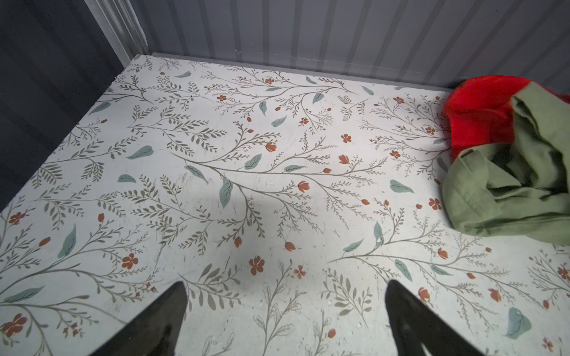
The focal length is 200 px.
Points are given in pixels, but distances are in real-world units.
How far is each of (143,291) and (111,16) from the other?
43.9 centimetres

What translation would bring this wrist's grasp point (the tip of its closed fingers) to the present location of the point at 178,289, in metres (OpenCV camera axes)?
(-0.047, -0.004, -0.005)

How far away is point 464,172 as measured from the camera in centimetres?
23.8

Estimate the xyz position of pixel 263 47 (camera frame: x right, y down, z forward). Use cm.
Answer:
(-4.3, -24.3, 39.9)

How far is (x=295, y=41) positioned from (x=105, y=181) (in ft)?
1.228

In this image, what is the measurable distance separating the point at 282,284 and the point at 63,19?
0.462 m

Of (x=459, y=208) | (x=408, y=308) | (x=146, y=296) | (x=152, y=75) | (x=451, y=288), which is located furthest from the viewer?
(x=152, y=75)

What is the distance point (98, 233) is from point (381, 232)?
0.313 metres

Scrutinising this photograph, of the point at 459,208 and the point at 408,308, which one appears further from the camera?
the point at 459,208

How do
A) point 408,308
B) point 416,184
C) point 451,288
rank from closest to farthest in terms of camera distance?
point 408,308 → point 451,288 → point 416,184

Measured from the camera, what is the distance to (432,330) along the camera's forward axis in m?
0.064

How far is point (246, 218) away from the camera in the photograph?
23.3 cm

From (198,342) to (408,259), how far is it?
0.729ft

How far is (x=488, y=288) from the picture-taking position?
0.211 m

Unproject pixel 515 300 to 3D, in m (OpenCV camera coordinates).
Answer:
(0.240, 0.119, 0.207)

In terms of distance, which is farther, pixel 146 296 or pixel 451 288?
pixel 451 288

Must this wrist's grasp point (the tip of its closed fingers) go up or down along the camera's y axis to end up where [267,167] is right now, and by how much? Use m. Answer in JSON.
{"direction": "up", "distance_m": 0.064}

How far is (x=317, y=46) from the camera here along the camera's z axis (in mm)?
389

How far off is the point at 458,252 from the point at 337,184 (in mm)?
153

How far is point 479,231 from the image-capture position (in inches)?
9.10

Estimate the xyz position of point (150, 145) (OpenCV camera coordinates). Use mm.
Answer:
(-185, -42, 275)

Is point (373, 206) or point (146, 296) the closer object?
point (146, 296)

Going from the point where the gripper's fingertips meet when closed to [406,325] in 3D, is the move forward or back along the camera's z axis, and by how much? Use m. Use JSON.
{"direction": "back", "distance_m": 0.017}

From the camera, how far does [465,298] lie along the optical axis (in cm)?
20.5

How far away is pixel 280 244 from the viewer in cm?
22.0

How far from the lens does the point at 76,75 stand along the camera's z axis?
0.317 m

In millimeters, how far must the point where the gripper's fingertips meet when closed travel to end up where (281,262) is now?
122
